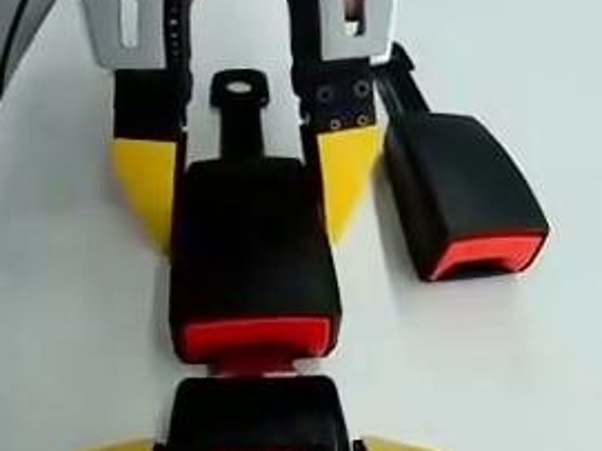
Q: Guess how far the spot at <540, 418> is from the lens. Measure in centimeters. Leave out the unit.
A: 15.1
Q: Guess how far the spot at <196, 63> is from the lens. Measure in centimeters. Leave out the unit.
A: 25.3
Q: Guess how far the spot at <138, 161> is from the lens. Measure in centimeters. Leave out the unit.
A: 14.4
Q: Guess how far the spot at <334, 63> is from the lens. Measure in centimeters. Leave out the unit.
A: 14.4
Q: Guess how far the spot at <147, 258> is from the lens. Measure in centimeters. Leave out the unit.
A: 17.4
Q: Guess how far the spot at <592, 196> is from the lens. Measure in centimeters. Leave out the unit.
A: 22.7
